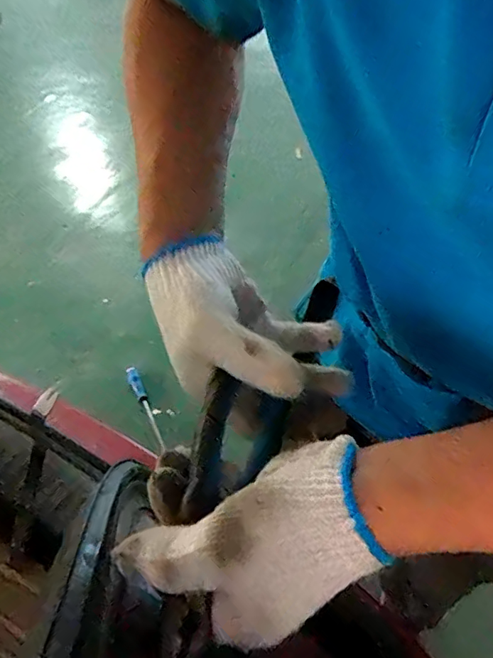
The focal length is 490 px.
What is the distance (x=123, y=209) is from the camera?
7.800 ft

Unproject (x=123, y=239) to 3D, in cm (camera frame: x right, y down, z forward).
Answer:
(-60.6, -44.2, 241.1)

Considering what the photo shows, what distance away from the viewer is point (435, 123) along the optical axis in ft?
0.691

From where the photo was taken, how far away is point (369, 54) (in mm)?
222

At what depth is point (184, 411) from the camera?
1524 millimetres

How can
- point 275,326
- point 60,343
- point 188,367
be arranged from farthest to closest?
point 60,343, point 275,326, point 188,367

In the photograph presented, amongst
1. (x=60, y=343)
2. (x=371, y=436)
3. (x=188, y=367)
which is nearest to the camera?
(x=188, y=367)

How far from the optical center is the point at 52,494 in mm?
599

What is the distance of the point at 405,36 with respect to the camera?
8.05 inches

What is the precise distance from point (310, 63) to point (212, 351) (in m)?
0.164

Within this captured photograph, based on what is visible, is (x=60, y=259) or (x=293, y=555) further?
(x=60, y=259)

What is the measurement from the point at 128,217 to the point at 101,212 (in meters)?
0.149

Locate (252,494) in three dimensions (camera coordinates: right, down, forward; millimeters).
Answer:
(3, 78, 231)

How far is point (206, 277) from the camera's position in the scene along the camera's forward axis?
1.041ft

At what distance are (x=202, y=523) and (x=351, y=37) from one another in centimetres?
23.7

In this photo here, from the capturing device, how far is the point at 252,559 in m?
0.217

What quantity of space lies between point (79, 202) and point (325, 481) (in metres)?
2.484

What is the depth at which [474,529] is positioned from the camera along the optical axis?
211 mm

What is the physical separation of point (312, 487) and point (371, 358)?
248mm

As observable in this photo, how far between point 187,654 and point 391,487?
0.124 m

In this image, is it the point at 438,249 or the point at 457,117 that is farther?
the point at 438,249

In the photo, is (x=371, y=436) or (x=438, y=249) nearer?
(x=438, y=249)

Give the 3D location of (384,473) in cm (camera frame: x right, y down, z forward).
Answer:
(6.5, 6.8, 23.1)
